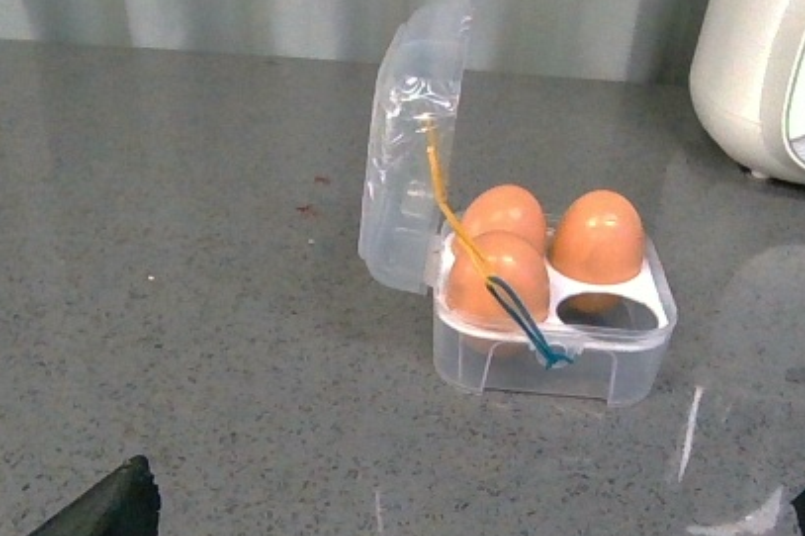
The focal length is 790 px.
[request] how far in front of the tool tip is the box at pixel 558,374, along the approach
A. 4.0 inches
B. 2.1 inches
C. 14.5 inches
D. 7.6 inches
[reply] D
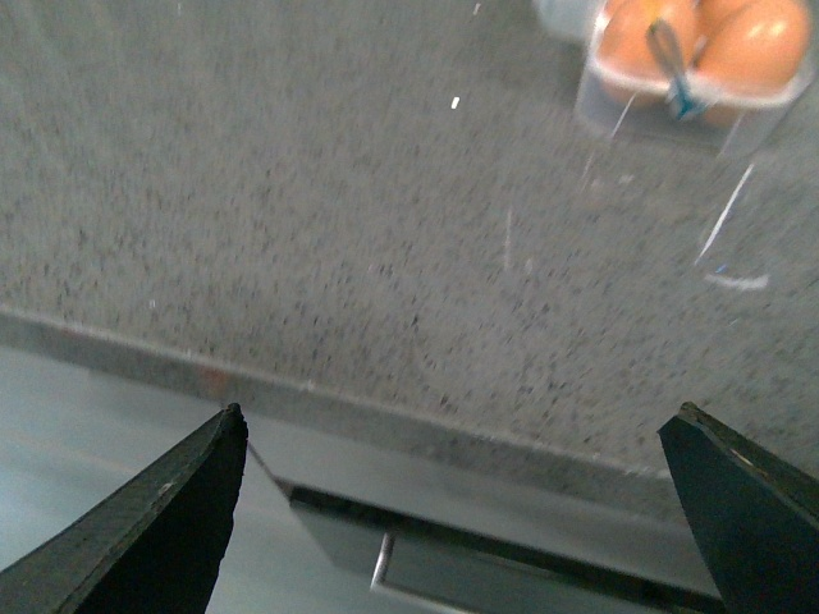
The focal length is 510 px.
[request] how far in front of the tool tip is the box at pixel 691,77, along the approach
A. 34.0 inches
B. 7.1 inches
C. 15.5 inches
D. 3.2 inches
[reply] B
